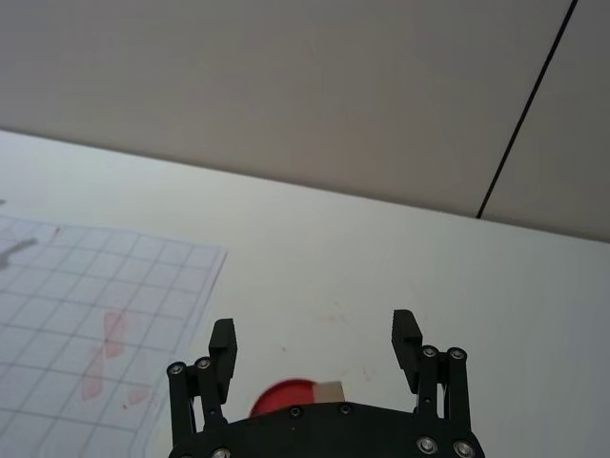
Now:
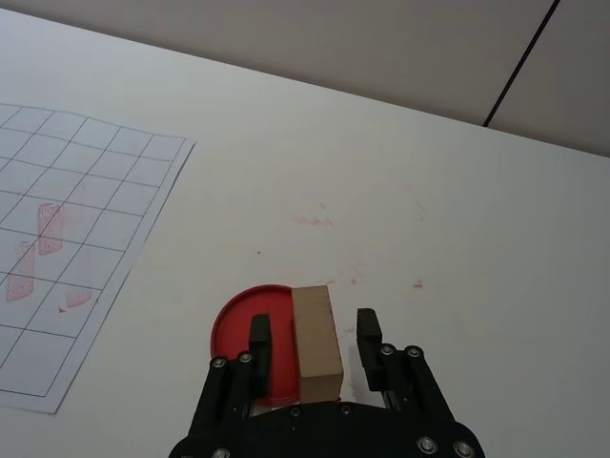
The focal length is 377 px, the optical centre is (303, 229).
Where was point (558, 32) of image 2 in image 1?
[524, 145]
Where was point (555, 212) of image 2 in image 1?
[546, 295]
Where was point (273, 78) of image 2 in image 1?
[290, 188]
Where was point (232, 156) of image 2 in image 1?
[258, 261]
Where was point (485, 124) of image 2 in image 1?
[478, 215]
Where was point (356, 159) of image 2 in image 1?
[364, 257]
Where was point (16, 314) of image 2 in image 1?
[90, 411]
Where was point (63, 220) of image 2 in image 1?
[123, 327]
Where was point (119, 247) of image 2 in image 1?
[169, 348]
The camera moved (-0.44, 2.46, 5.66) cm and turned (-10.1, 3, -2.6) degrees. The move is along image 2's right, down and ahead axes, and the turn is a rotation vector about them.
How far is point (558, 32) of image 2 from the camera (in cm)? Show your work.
In image 1: (524, 145)
Lens distortion: small
Corrected for the turn = (524, 145) rotated by (10.1, -3, 2.6) degrees = (514, 86)
Parallax in y = 86 - 32 = 54 px
Pixels from centre = 86 - 229 = -143 px
Depth = (focal length × move down - pixels from centre × move ahead) / parallax = (377 × 2.46 - (-143) × 5.66) / 54 = (927.42 - (-809.38)) / 54 = 1736.8 / 54 = 32.2 cm
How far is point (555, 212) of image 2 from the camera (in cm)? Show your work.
In image 1: (546, 295)
Lens distortion: small
Corrected for the turn = (546, 295) rotated by (10.1, -3, 2.6) degrees = (514, 237)
Parallax in x = 514 - 555 = -41 px
Pixels from centre = 514 - 303 = 211 px
Depth = (focal length × move right - pixels from centre × move ahead) / parallax = (377 × (-0.44) - 211 × 5.66) / (-41) = (-165.88 - 1194.26) / (-41) = -1360.14 / (-41) = 33.2 cm
